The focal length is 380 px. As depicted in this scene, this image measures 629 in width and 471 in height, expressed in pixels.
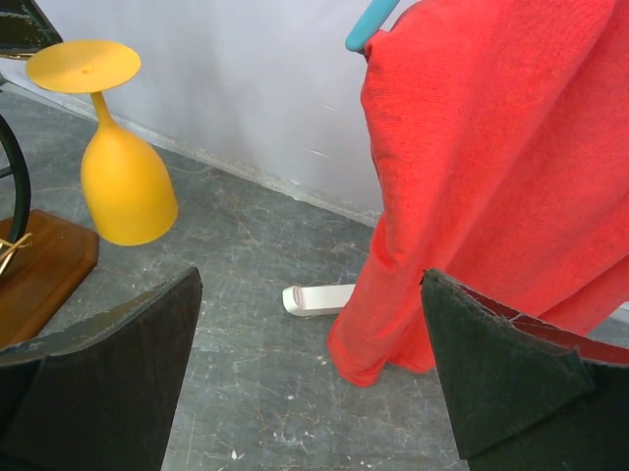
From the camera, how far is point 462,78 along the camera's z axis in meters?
0.163

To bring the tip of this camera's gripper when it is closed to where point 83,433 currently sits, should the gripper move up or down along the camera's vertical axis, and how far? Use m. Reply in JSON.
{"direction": "down", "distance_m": 0.021}

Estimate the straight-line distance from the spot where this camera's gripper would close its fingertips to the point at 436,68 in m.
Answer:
0.104

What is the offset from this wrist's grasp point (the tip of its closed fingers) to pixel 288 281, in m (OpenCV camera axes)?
(-0.031, 0.039, 0.334)

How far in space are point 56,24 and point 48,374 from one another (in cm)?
62.2

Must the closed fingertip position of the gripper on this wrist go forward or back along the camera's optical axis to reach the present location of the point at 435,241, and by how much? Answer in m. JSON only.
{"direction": "forward", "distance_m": 0.082}

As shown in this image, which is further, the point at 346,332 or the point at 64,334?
the point at 346,332

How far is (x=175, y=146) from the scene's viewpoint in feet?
1.919

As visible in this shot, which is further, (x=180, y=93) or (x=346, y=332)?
(x=180, y=93)

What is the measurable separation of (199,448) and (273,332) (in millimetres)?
137

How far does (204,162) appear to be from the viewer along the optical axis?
0.582m

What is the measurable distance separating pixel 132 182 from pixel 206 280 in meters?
0.156

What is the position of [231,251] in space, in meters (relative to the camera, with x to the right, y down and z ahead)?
(-0.107, 0.019, 0.497)

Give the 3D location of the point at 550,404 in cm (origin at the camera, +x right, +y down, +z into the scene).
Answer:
(4.3, 3.1, 6.9)

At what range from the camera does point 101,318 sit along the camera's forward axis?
0.095 metres

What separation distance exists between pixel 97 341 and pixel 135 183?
32.0 cm

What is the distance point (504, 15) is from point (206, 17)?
14.02 inches

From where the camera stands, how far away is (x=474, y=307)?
4.04 inches

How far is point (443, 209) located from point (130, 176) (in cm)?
28.8

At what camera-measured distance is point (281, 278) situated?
485mm

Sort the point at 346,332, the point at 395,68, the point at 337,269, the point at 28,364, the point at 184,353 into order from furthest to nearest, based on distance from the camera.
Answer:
the point at 337,269 → the point at 346,332 → the point at 395,68 → the point at 184,353 → the point at 28,364

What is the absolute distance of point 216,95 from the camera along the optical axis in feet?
1.595

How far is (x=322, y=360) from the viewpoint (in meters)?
0.430

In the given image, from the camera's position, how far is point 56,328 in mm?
411

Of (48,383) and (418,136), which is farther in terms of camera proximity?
(418,136)

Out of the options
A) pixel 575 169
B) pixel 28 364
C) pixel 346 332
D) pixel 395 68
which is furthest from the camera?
pixel 346 332

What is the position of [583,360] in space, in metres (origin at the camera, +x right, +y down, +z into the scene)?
(0.045, 0.021, 0.063)
